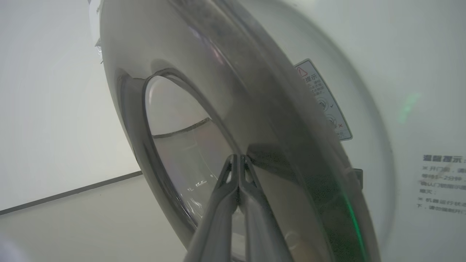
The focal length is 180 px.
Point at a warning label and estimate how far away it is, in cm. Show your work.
Location: (323, 98)
Edge pixels: (302, 61), (350, 139)
Apparent size = √((350 − 302)² + (139 − 61)²) = 92 px
Actual size ≈ 8.6 cm
Distance = focal length × actual size ÷ apparent size = 180 × 8.6 ÷ 92 = 16.8 cm
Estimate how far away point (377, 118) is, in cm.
14.3
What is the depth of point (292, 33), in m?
0.158
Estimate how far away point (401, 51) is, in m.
0.107
